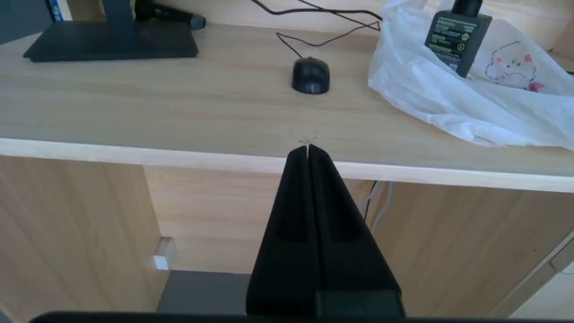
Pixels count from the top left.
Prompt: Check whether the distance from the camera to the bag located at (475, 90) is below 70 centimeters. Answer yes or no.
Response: yes

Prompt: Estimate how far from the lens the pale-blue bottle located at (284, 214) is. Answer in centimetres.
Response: no pale-blue bottle in view

